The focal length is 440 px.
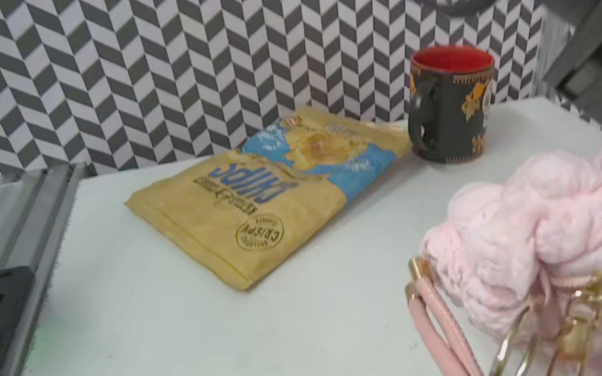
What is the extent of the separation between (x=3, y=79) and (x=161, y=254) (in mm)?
279

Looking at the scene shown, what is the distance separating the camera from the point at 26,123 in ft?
1.880

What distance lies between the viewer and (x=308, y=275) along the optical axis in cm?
38.9

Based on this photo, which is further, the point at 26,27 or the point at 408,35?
the point at 408,35

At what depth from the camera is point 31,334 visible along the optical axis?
0.375 m

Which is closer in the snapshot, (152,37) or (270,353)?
(270,353)

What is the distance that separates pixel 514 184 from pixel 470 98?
1.226 ft

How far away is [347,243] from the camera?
0.420 meters

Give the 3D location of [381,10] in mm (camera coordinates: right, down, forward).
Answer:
(111, -215, 583)

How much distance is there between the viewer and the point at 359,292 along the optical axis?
363 mm

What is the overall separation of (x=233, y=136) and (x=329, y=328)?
35.7 cm

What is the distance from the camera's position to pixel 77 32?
54.3cm

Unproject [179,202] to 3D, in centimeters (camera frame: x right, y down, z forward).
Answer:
(-12.1, 1.6, 48.0)

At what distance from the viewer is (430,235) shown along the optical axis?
0.164 m

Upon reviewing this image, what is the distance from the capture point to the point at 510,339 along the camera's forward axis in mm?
130

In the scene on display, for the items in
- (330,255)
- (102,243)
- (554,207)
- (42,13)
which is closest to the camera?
(554,207)

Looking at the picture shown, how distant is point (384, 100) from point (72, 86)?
397 mm

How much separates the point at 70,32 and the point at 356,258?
1.311 feet

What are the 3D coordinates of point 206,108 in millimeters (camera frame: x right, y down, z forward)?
(-117, -95, 609)

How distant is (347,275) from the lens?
381mm

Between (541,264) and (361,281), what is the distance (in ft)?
0.839

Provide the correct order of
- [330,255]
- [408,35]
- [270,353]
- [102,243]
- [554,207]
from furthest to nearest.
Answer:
1. [408,35]
2. [102,243]
3. [330,255]
4. [270,353]
5. [554,207]
